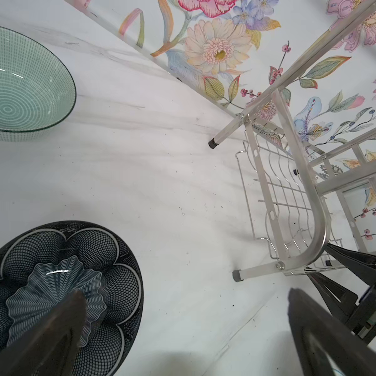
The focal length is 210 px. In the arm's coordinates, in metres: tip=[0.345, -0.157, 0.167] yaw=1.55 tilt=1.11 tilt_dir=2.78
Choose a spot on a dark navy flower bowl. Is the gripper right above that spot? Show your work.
Dark navy flower bowl: pixel (98, 260)
Where the gripper would land: (102, 312)
Error right in the image ≈ -0.013 m
Error up in the image ≈ 0.040 m
Image right, in the arm's axes = (cos(yaw), sin(yaw)) = (cos(1.55), sin(1.55)) = (0.021, 1.000)
Image up, in the arm's axes = (-sin(yaw), cos(yaw)) = (-1.000, 0.021)
Move = error right · image right + error up · image up = -0.013 · (0.021, 1.000) + 0.040 · (-1.000, 0.021) = (-0.040, -0.012) m
Target = tip + move = (0.345, -0.157) + (-0.040, -0.012) = (0.305, -0.169) m
Distance to move = √((-0.040)² + (-0.012)²) = 0.042 m
Lined up (within 0.02 m)? 0.042 ≥ 0.02, so no
